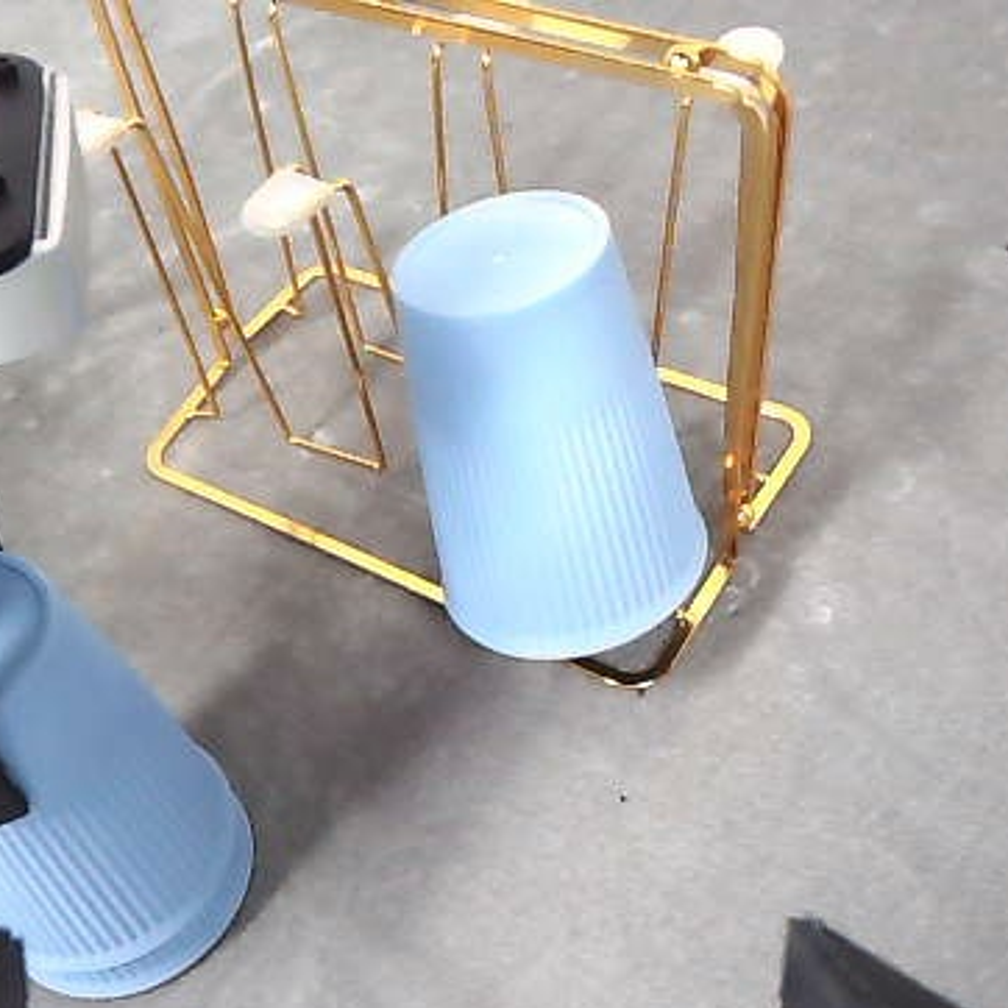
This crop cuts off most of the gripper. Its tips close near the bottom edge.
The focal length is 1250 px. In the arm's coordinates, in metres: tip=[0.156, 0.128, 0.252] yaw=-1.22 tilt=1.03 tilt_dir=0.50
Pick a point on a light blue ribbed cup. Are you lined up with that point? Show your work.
Light blue ribbed cup: pixel (569, 530)
Spot straight below the gripper: below the image
Error right in the image: about 0.012 m
Error up in the image: about 0.178 m
Image right, in the arm's axes = (cos(yaw), sin(yaw)) = (cos(-1.22), sin(-1.22)) = (0.344, -0.939)
Image up, in the arm's axes = (-sin(yaw), cos(yaw)) = (0.939, 0.344)
Move = error right * image right + error up * image up = 0.012 * (0.344, -0.939) + 0.178 * (0.939, 0.344) = (0.171, 0.050) m
New position = tip + move = (0.156, 0.128) + (0.171, 0.050) = (0.327, 0.178) m
Length of the move = sqrt(0.171^2 + 0.050^2) = 0.178 m
Lined up (within 0.02 m)? 0.178 >= 0.02, so no
